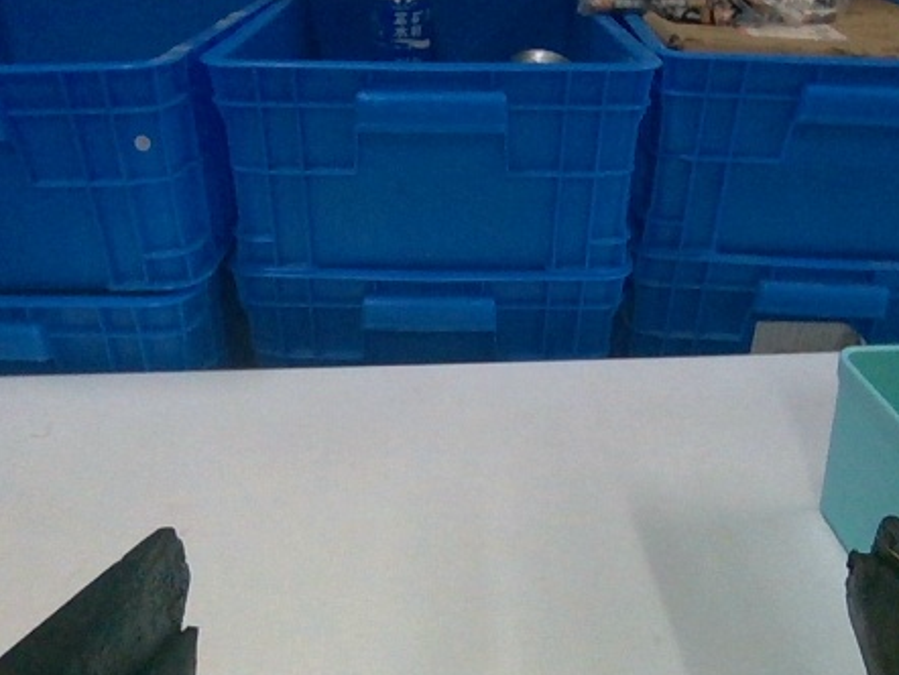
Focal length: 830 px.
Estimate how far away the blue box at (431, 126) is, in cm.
58.3
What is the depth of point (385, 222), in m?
0.61
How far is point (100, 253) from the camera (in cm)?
57.2
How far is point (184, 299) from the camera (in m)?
0.59
